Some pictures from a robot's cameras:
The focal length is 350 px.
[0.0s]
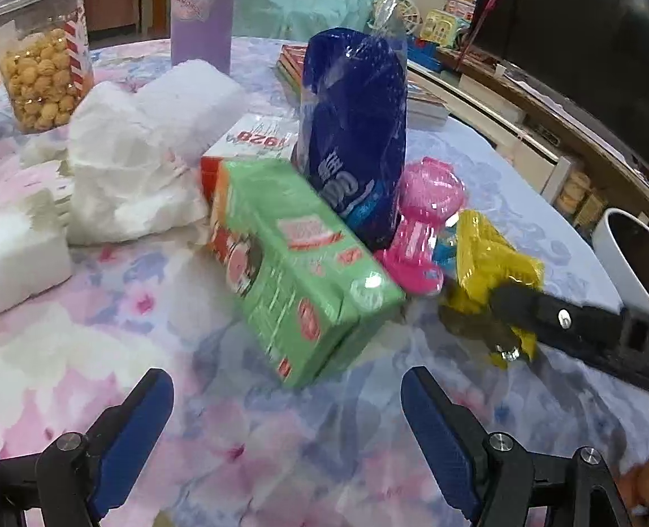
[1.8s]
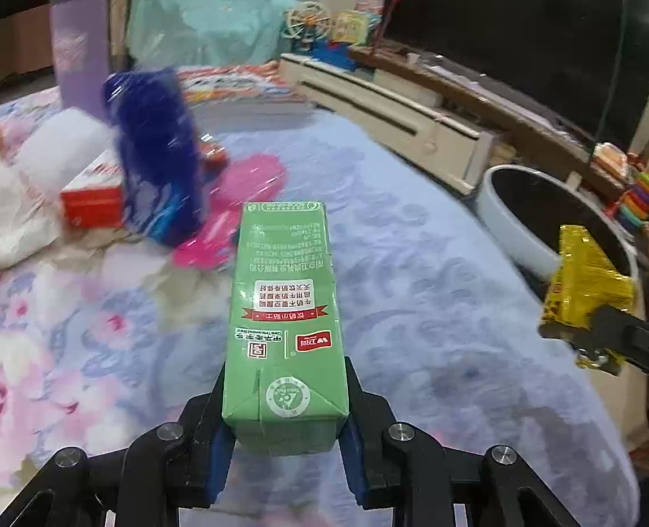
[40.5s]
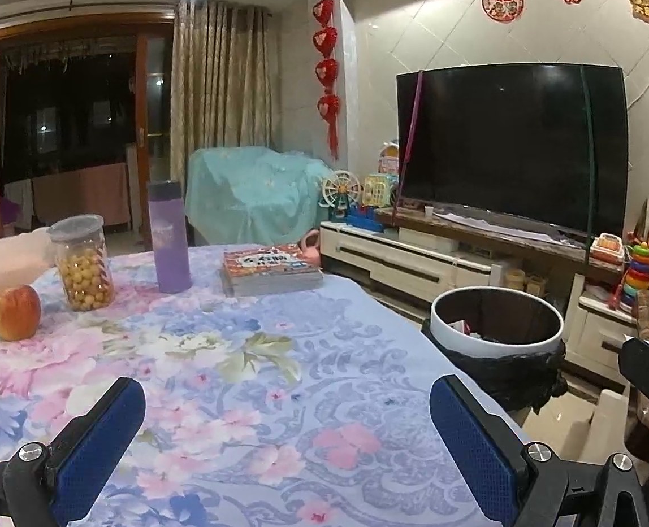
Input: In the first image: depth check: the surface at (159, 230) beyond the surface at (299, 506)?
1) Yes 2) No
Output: 1
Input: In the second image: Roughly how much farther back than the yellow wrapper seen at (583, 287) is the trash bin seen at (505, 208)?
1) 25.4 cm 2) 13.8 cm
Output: 2
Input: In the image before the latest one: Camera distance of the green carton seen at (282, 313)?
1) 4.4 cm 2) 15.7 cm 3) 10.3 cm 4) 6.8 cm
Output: 3
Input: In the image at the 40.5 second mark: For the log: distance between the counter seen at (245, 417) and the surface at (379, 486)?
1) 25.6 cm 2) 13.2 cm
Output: 2
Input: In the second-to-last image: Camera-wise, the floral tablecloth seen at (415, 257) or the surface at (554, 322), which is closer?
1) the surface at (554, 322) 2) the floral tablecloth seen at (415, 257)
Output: 1
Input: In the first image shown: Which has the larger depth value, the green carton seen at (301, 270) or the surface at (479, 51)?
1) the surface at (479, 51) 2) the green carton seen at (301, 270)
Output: 1
